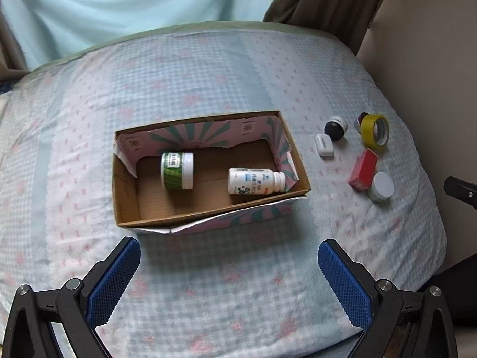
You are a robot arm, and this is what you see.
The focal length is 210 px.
In the photo, is the white bottle further right or further left than the open cardboard box at pixel (x=126, y=195)?
right
Where is the green-labelled white jar relative to the white bottle in the image, left or right?
left
Is the green-labelled white jar too wide for the robot's fingers, which open to 9 cm?
No.
Estimate the width of the white bottle: is it above 10 cm?
No.
